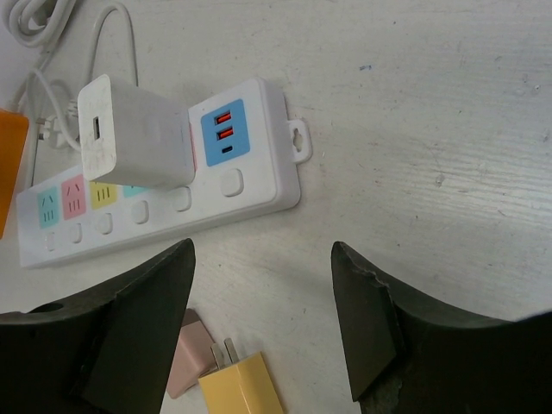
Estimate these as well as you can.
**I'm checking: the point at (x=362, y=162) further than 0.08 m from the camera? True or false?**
true

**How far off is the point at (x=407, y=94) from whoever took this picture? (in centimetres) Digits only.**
18.2

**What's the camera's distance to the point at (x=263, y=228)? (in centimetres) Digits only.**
22.4

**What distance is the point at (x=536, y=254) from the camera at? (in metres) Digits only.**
0.151

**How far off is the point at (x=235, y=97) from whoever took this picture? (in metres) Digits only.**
0.203

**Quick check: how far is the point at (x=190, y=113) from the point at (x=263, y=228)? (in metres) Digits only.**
0.089

